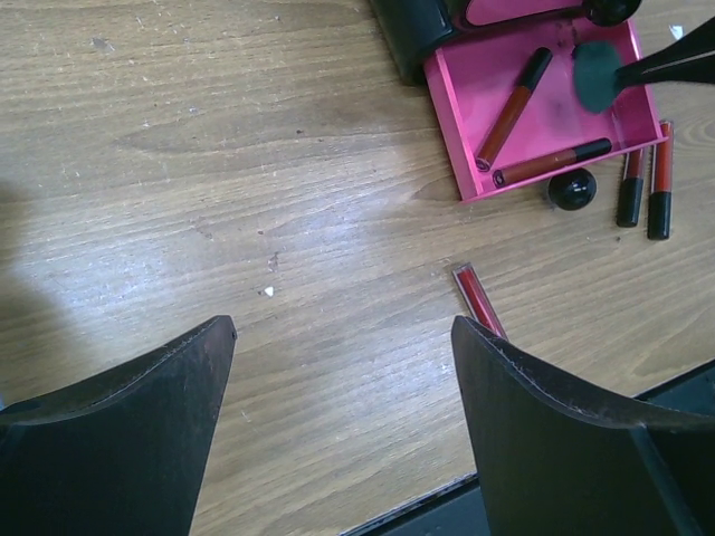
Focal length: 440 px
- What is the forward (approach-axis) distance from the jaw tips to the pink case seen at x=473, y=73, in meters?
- It's 0.219 meters.
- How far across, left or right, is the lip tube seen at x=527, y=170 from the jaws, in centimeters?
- I'd say 12.1 centimeters right.
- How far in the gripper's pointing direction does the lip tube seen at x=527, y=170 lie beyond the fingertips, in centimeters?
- Approx. 16.4 centimeters.
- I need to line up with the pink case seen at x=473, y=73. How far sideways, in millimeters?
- Roughly 85 millimeters right.
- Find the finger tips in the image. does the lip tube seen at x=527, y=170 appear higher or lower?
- In the image, the lip tube seen at x=527, y=170 appears higher than the finger tips.
